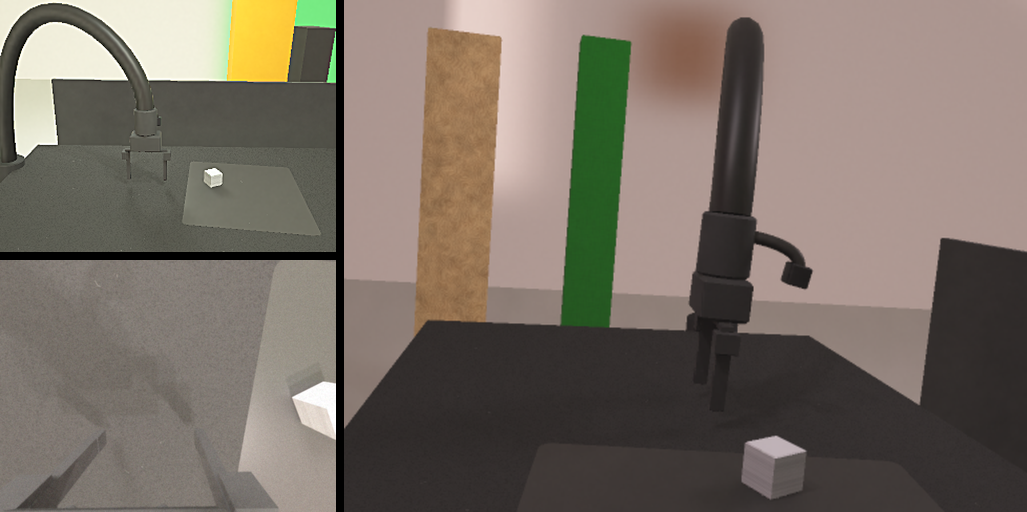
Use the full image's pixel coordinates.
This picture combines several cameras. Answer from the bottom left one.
**Question:** Work out whether the cube at <318, 408> or the surface at <317, 457> is the more distant one.
A) the cube at <318, 408>
B) the surface at <317, 457>
**Answer:** B

**Question:** Find the depth of the surface at <7, 275>.
A) 5.2 cm
B) 8.1 cm
C) 12.7 cm
D) 19.7 cm
**Answer:** C

**Question:** Need to know if the surface at <135, 498> is further from the camera than the surface at <152, 352>.
A) Yes
B) No
**Answer:** A

